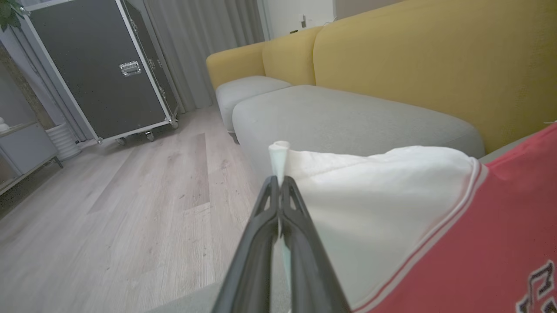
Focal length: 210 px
How far does the camera sit from point (115, 117), in m? Reply in plain English.

The camera sees point (115, 117) at a depth of 1.97 metres.

Between point (185, 124) and point (166, 214), what's closest to the camera? Reply in plain English.

Of the two, point (185, 124) and point (166, 214), the one nearest the camera is point (166, 214).

Would you say point (290, 74) or point (155, 62) is farther from the camera? Reply in plain English.

Between point (290, 74) and point (155, 62), the more distant from the lens is point (155, 62).

Judging by depth only, is point (208, 128) nearer to the viewer than point (236, 88)? True or false?

False

Find the real distance, not the image one, between point (208, 128) and point (155, 62). I need it in m. Reply in plain English.

Point (155, 62) lies at a distance from point (208, 128) of about 0.97 metres.

How long would a straight line from point (115, 117) to point (185, 124) be, in m? Reply in plain English.

The estimated distance from point (185, 124) to point (115, 117) is 0.69 metres.

